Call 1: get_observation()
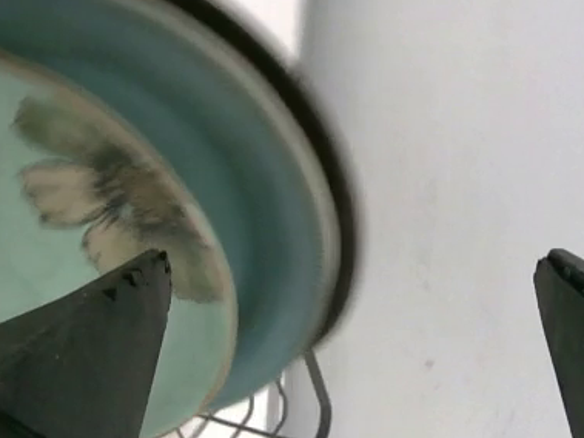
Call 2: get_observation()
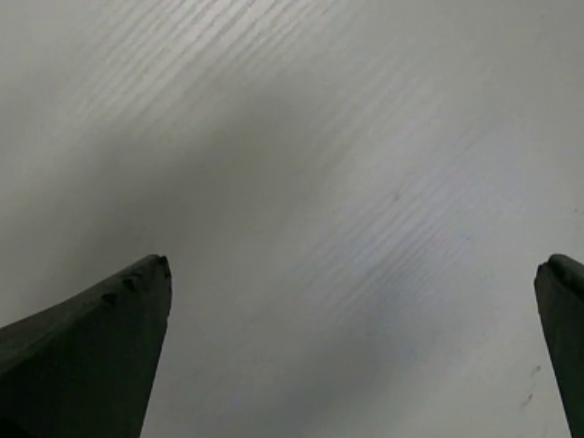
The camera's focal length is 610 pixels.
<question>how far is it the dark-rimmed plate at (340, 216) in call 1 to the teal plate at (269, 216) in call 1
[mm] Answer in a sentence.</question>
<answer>Measured point to point, the dark-rimmed plate at (340, 216) in call 1 and the teal plate at (269, 216) in call 1 are 30 mm apart.</answer>
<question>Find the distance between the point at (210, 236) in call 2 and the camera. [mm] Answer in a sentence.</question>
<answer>The camera is separated from the point at (210, 236) in call 2 by 224 mm.</answer>
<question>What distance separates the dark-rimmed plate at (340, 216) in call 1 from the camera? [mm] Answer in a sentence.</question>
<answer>From the lens, the dark-rimmed plate at (340, 216) in call 1 is about 241 mm away.</answer>
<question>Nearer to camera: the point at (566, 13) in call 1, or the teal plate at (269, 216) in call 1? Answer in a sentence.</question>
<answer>Of the point at (566, 13) in call 1 and the teal plate at (269, 216) in call 1, the shallower in depth is the teal plate at (269, 216) in call 1.</answer>
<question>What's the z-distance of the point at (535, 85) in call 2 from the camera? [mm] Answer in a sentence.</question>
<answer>The estimated depth of the point at (535, 85) in call 2 from the camera is 224 mm.</answer>
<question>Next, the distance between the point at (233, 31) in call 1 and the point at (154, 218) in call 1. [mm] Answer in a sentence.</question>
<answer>The point at (233, 31) in call 1 and the point at (154, 218) in call 1 sit about 70 mm from each other.</answer>
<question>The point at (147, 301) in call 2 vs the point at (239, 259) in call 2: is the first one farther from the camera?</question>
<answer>no</answer>
